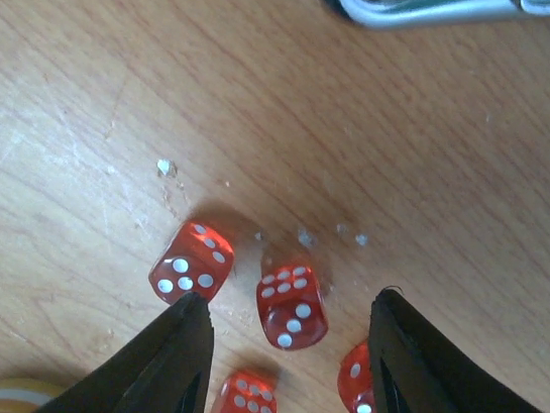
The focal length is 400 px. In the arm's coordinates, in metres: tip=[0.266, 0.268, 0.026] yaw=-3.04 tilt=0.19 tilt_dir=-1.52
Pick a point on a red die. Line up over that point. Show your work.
Red die: pixel (290, 301)
Where the gripper would land: (289, 309)
Offset right in the picture ~ 0.000 m
Offset up in the picture ~ 0.002 m
Picture right, in the arm's axes = (cos(yaw), sin(yaw)) = (cos(-3.04), sin(-3.04)) = (-0.995, -0.101)
Picture up, in the arm's axes = (-sin(yaw), cos(yaw)) = (0.101, -0.995)
Move = offset right * picture right + offset up * picture up = 0.000 * (-0.995, -0.101) + 0.002 * (0.101, -0.995) = (0.000, -0.002) m
New position = tip + move = (0.266, 0.268) + (0.000, -0.002) = (0.266, 0.266) m
Distance to move = sqrt(0.000**2 + (-0.002)**2) = 0.002 m
Lined up to begin with (within 0.02 m)? 0.002 < 0.02, so yes
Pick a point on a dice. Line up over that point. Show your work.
Dice: pixel (196, 264)
Where the gripper would land: (289, 309)
Offset right in the picture ~ -0.022 m
Offset up in the picture ~ 0.011 m
Picture right, in the arm's axes = (cos(yaw), sin(yaw)) = (cos(-3.04), sin(-3.04)) = (-0.995, -0.101)
Picture up, in the arm's axes = (-sin(yaw), cos(yaw)) = (0.101, -0.995)
Move = offset right * picture right + offset up * picture up = -0.022 * (-0.995, -0.101) + 0.011 * (0.101, -0.995) = (0.023, -0.009) m
New position = tip + move = (0.266, 0.268) + (0.023, -0.009) = (0.289, 0.259) m
Distance to move = sqrt(0.023**2 + (-0.009)**2) = 0.025 m
Lined up to begin with (within 0.02 m)? 0.025 >= 0.02, so no
